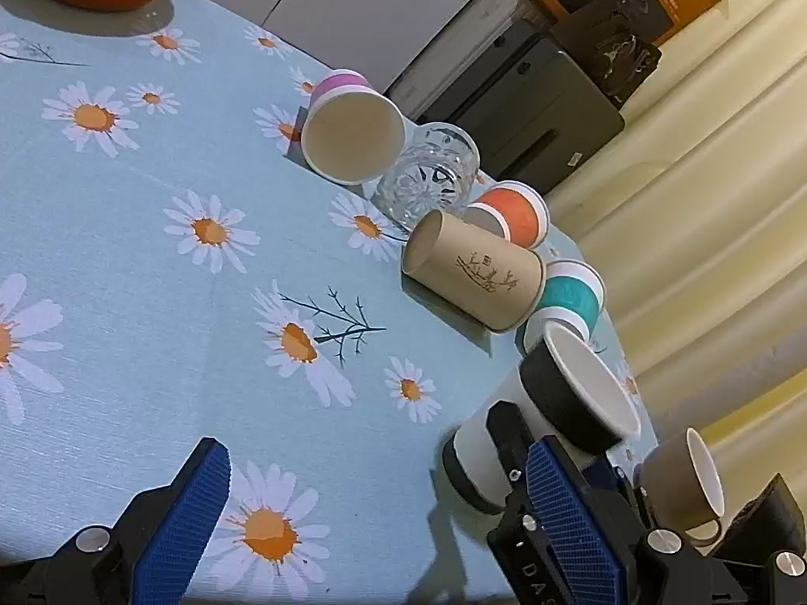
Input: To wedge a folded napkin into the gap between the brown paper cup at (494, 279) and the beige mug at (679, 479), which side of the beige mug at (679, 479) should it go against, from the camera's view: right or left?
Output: Left.
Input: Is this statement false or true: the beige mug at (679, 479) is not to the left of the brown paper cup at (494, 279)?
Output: True.
